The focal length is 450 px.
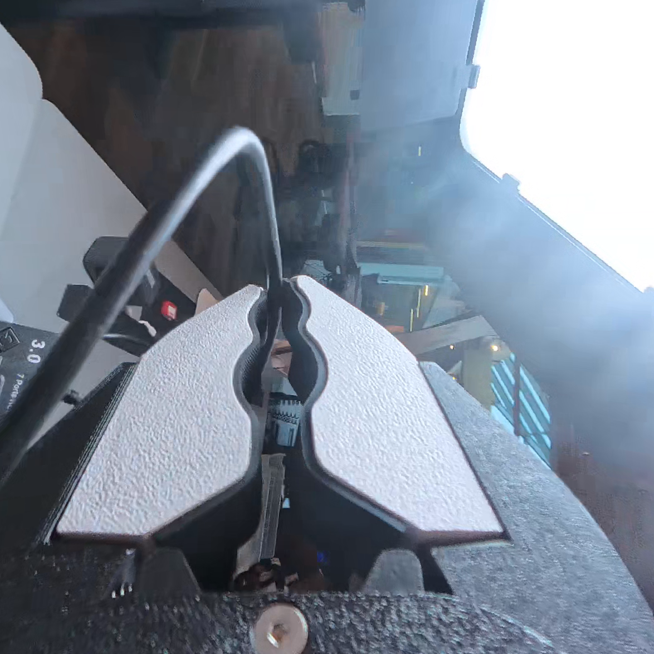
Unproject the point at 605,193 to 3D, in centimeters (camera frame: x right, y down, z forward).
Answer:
(14.7, -7.3, 25.8)

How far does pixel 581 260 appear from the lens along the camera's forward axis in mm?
280

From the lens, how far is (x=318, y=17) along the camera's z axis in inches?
59.56

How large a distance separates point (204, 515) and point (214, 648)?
0.020 meters

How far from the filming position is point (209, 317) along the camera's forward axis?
0.107m

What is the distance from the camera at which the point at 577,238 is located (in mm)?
283

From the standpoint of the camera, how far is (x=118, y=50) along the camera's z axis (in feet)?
5.162

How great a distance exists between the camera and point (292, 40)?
160.5cm

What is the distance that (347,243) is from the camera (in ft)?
11.216

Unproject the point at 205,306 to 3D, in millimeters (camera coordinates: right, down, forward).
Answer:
(-240, -41, 836)

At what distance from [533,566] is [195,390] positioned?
2.40 inches

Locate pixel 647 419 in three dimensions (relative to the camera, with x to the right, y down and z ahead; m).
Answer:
(0.157, 0.045, 0.244)

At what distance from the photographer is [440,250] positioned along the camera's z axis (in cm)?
36.5

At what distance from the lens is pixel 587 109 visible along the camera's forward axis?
0.255 m
